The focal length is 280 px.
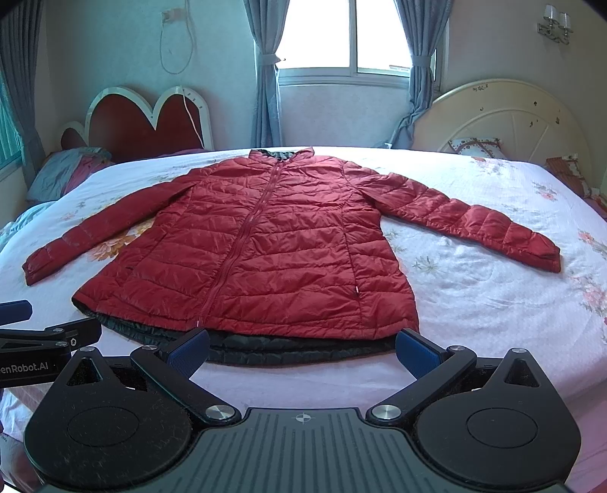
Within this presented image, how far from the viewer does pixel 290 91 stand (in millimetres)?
1510

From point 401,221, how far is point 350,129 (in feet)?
4.515

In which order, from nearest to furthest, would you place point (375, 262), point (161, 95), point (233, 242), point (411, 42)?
point (375, 262) → point (233, 242) → point (411, 42) → point (161, 95)

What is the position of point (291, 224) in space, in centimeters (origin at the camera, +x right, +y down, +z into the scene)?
(-1.8, -6.6, 49.2)

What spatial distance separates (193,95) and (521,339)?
1897mm

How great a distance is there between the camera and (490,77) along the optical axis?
123.3 centimetres

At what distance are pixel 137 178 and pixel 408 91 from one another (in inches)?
62.26

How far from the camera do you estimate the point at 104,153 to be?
1.482 metres

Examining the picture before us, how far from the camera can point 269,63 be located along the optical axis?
1.266 m

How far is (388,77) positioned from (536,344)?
1702 millimetres

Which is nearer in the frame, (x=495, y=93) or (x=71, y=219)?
(x=71, y=219)

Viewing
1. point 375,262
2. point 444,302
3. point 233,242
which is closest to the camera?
point 444,302

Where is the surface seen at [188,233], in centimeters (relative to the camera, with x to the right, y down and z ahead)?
(-20.2, -5.3, 47.4)

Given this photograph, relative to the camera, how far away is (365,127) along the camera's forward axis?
163.8 cm

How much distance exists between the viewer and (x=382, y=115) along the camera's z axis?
157.0 cm

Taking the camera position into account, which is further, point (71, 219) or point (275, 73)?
point (275, 73)

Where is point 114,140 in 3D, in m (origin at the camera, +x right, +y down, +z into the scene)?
(-1.369, -0.888, 1.590)

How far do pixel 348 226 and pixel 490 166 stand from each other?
782mm

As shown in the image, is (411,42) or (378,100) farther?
(378,100)

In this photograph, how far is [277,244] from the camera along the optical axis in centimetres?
45.0

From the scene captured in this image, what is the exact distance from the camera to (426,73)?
126.5cm

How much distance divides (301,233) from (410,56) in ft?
4.910

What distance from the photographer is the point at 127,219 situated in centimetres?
52.8
